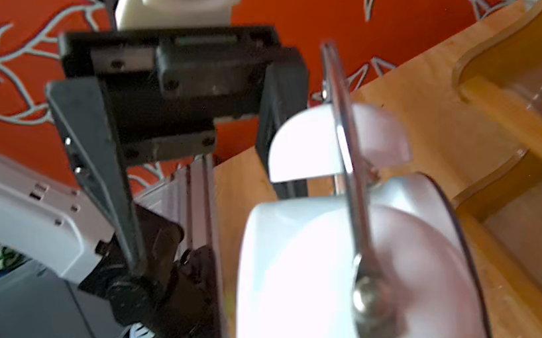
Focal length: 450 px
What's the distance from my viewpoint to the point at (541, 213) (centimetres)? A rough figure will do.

40 centimeters

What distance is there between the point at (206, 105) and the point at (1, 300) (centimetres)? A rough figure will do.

69 centimeters

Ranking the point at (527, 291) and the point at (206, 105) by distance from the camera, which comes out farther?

the point at (527, 291)

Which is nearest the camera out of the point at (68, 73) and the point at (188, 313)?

the point at (68, 73)

